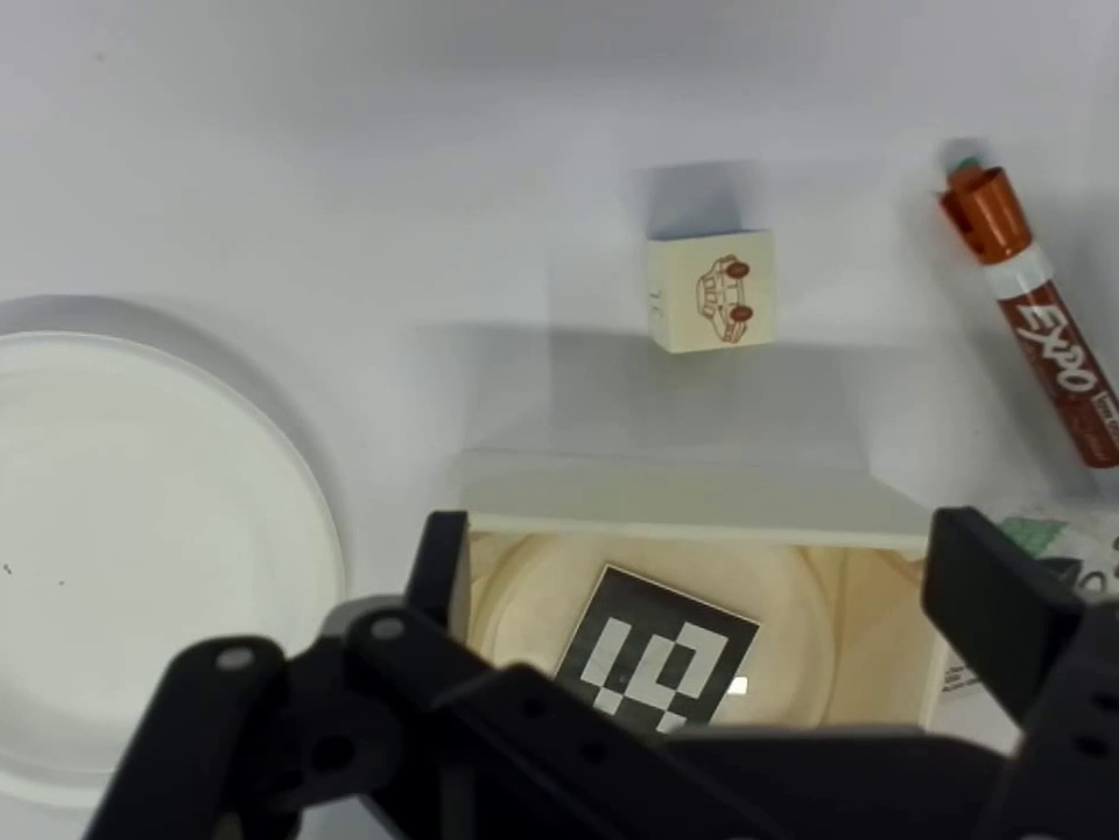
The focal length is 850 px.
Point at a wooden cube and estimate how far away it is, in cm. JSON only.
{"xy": [709, 270], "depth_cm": 23.5}
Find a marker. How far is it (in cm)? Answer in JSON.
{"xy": [979, 202], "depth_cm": 23.8}
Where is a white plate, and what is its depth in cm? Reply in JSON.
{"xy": [72, 520], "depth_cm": 26.0}
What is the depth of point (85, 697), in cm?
27.4
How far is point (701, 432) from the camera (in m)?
0.265
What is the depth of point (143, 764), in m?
0.090
